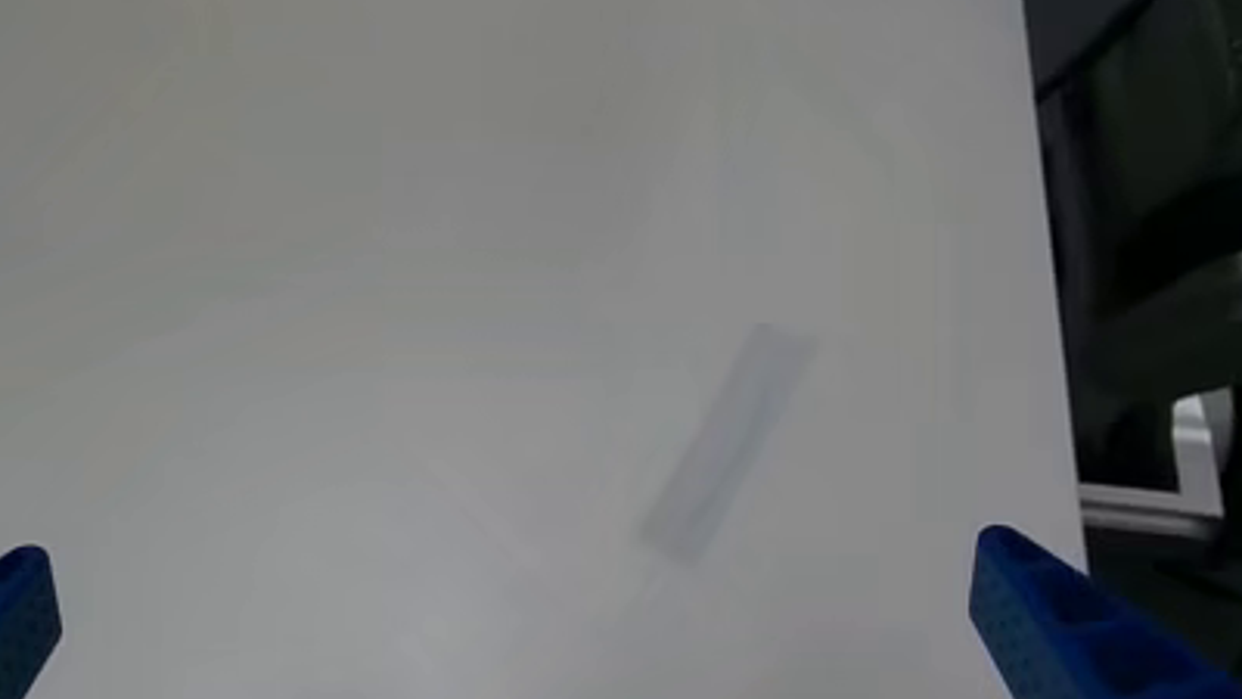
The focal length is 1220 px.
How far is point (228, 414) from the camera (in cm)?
36.9
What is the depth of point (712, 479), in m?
0.367
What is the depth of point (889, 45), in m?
0.442
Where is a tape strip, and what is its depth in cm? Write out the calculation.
Position in the image: (728, 433)
Edge pixels: (662, 557), (790, 333)
Size in the image = sqrt((790 - 662)^2 + (557 - 333)^2) = 258 px
True size: about 8.3 cm
Distance = focal length * true size / size in the image = 1220 * 8.3 / 258 = 39.2 cm
